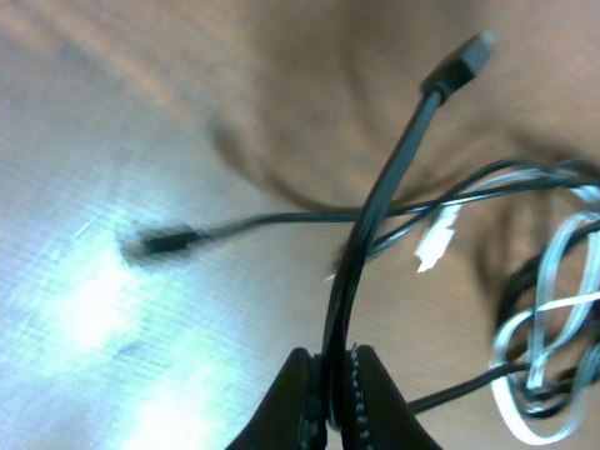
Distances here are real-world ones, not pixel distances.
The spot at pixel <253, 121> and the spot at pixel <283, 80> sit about 0.023 metres from each other.
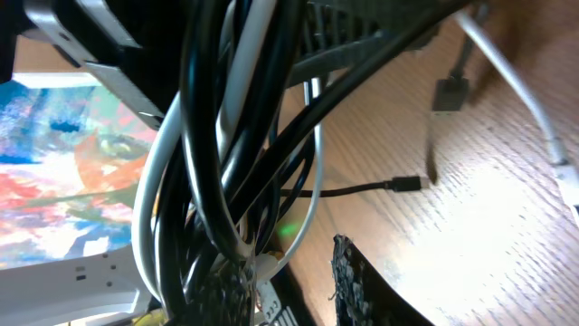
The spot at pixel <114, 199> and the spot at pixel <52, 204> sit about 0.176 metres from each other.
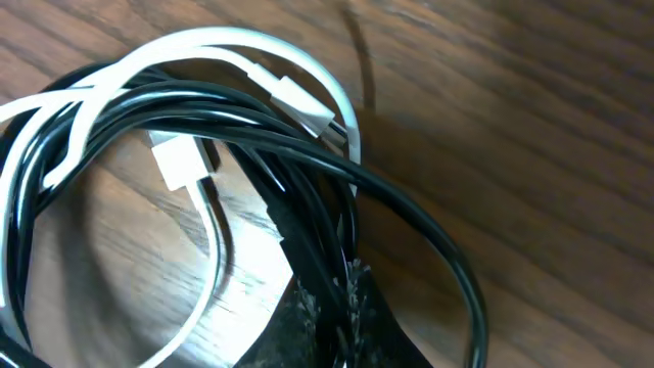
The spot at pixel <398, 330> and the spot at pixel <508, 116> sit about 0.061 metres from each other.
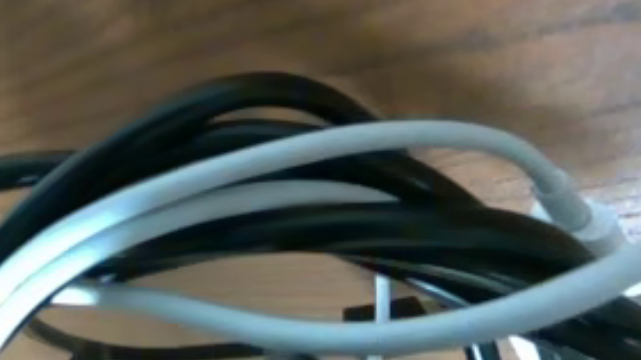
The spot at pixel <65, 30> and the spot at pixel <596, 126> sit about 0.177 metres from each other.
